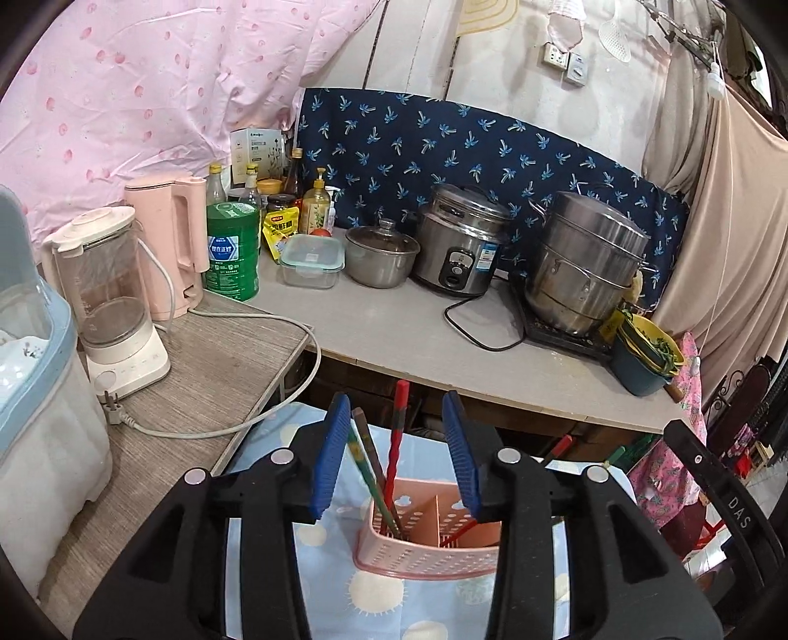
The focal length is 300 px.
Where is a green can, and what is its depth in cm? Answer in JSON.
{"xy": [234, 223], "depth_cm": 47.5}
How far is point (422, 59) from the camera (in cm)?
75.7
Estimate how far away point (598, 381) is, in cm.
61.8
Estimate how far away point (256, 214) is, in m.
0.52
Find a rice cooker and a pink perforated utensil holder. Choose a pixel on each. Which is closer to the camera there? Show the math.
Rice cooker: at (461, 234), depth: about 69.1 cm
Pink perforated utensil holder: at (431, 509), depth: about 24.8 cm
Comparison: 24.8 < 69.1
Closer to the camera: pink perforated utensil holder
